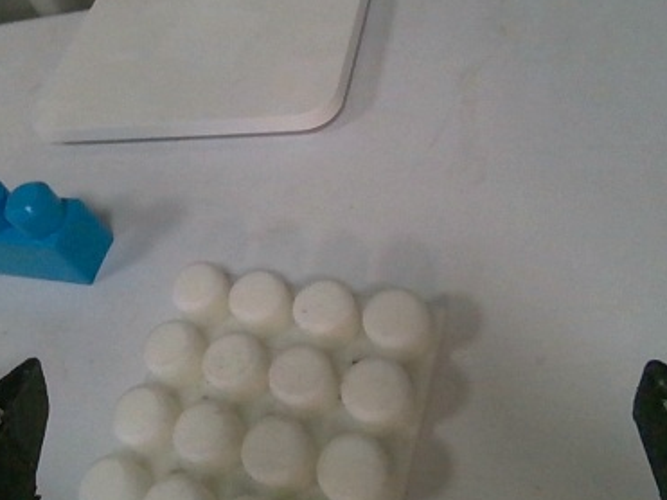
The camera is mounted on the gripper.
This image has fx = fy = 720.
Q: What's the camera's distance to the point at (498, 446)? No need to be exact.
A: 28 cm.
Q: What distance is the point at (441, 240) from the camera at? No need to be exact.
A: 34 cm.
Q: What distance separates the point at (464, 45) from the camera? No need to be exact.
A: 41 cm.
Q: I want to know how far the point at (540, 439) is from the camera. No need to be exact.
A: 28 cm.
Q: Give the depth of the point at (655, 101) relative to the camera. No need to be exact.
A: 35 cm.
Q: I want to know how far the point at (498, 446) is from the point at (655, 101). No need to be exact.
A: 19 cm.
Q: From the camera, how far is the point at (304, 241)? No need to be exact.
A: 36 cm.
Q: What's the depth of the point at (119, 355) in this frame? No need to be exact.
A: 34 cm.
